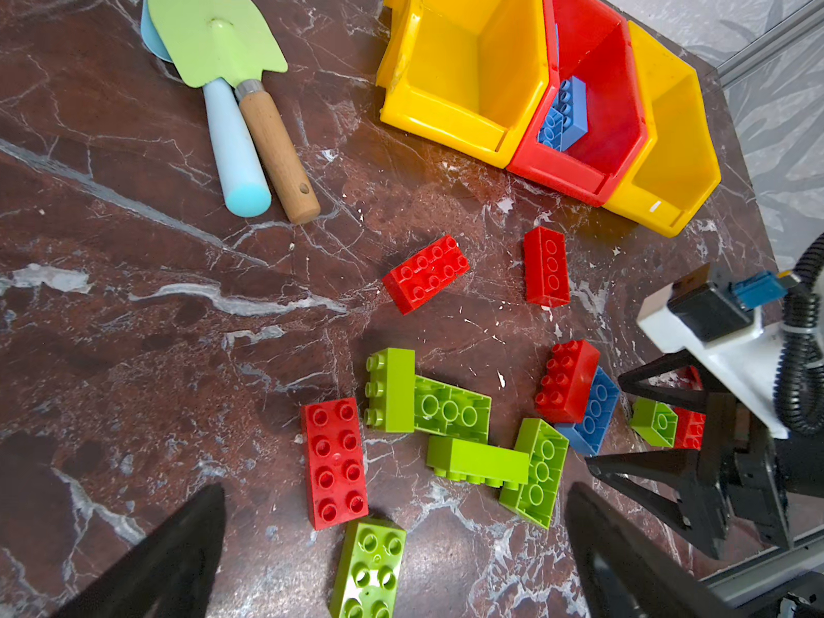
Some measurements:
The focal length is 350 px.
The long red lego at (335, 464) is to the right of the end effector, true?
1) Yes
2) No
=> 2
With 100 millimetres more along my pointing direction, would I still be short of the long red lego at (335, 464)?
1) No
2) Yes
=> 1
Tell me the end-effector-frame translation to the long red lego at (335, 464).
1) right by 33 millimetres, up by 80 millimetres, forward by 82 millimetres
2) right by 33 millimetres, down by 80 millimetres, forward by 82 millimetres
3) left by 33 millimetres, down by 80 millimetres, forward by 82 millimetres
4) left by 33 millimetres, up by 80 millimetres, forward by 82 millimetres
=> 3
